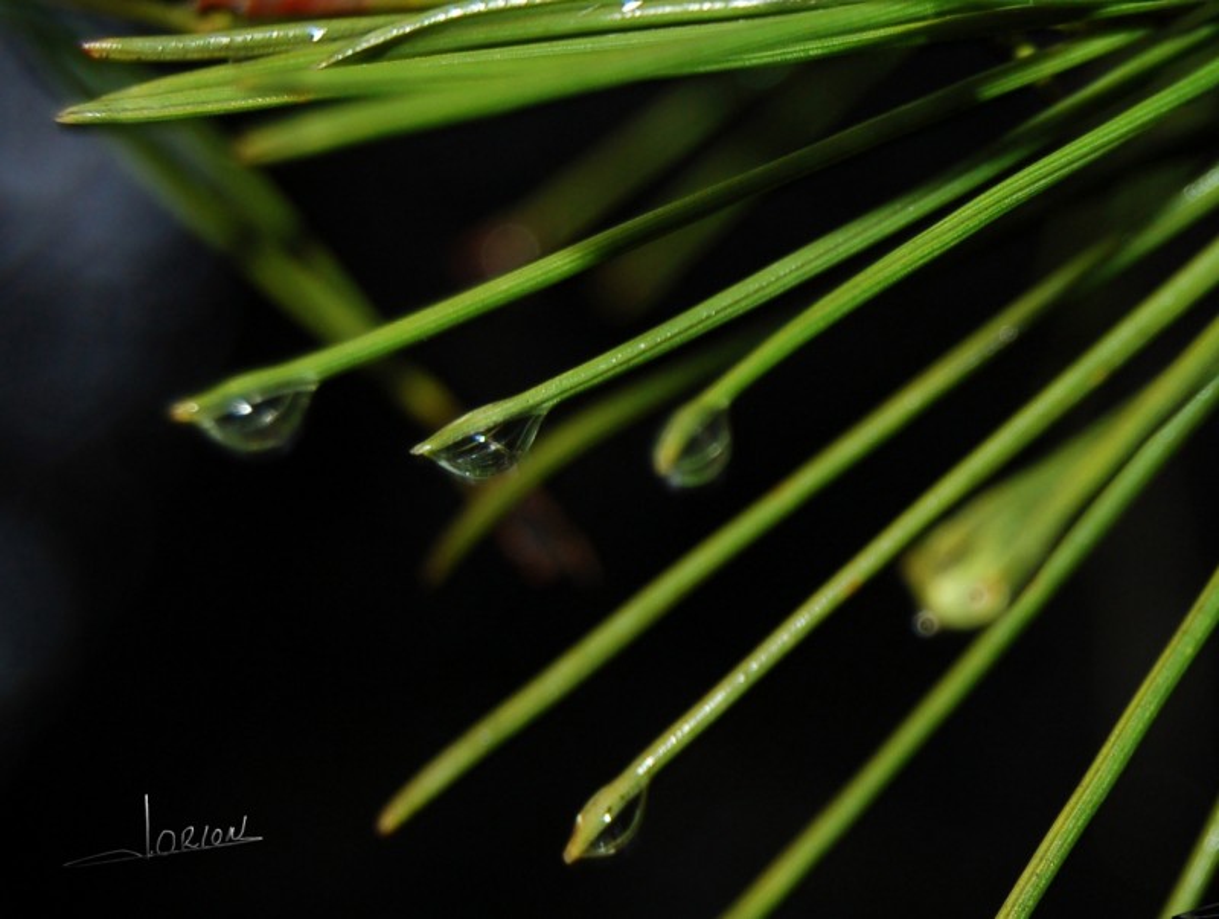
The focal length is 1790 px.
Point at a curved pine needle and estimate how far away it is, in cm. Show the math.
Location: (649, 226)
Edge pixels: (185, 416), (1129, 35)
Apparent size = sqrt((1129 - 185)**2 + (416 - 35)**2) = 1018 px
Physical size ~ 3.0 cm
Depth = focal length * physical size / apparent size = 1790 * 3.0 / 1018 = 5.3 cm
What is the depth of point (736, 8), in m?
0.055
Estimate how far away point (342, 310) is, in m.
0.082
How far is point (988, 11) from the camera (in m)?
0.056
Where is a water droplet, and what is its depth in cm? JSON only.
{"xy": [258, 419], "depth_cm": 6.1}
